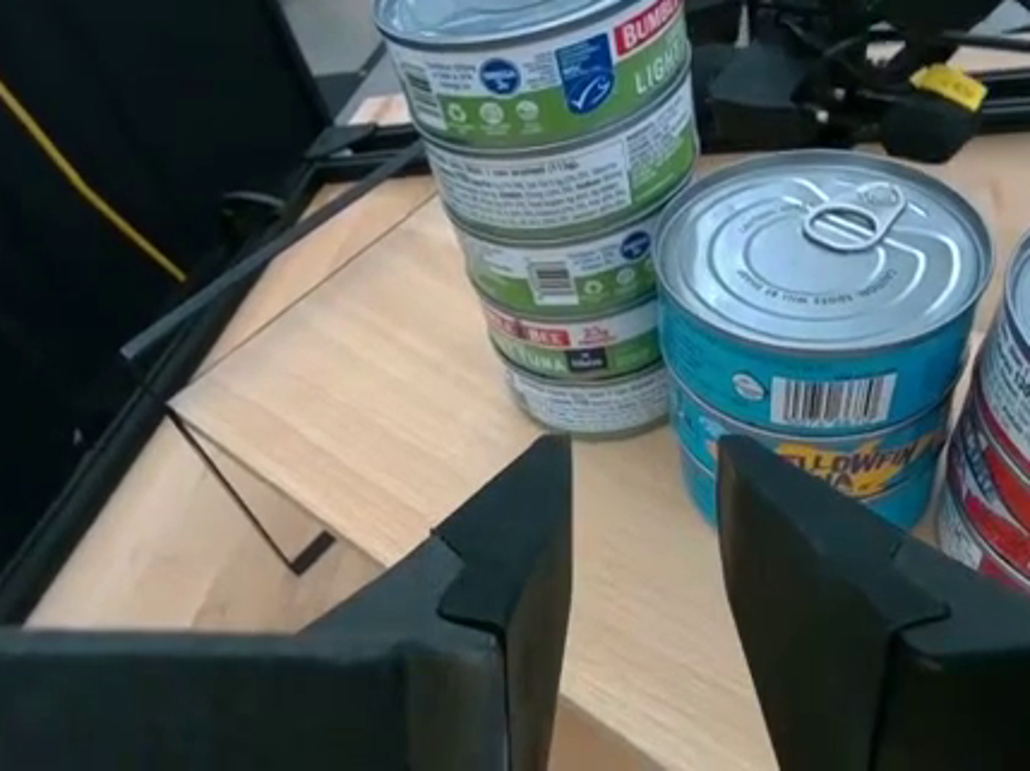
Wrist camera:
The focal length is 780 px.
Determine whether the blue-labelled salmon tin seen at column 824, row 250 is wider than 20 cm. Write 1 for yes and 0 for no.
0
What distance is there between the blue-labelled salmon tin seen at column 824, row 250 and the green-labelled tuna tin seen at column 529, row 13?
9.9 cm.
